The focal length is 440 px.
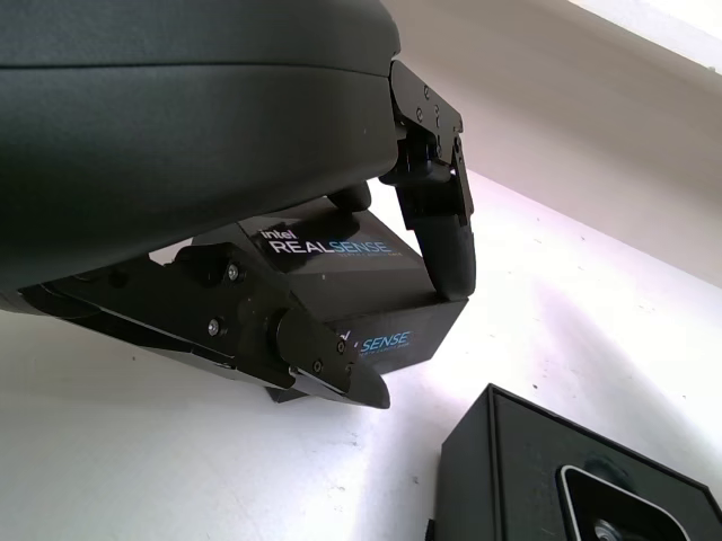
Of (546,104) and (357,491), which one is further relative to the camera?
(546,104)

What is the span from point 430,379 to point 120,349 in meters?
0.133

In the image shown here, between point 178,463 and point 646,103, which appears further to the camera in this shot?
point 646,103

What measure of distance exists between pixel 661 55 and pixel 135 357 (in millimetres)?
524

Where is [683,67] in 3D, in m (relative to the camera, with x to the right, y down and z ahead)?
(0.319, -0.197, 0.432)

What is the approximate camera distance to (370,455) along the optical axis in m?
0.164

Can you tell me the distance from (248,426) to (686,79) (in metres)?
0.521

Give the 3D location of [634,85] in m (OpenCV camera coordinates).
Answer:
(0.283, -0.187, 0.451)

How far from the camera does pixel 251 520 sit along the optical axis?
0.129 m

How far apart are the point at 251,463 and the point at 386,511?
49mm

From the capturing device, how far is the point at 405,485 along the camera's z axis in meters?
0.162

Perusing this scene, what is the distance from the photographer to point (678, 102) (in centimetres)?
45.0

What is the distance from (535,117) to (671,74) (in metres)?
0.130

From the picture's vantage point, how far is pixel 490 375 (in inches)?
9.08

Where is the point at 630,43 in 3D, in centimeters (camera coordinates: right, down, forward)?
(26.7, -22.1, 43.2)

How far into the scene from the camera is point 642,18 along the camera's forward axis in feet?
1.374

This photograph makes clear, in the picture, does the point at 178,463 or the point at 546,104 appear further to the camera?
the point at 546,104

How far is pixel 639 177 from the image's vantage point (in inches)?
19.55

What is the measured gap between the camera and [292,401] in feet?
0.551

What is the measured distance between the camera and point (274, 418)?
0.158m

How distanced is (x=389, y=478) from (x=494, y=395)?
4.9 centimetres
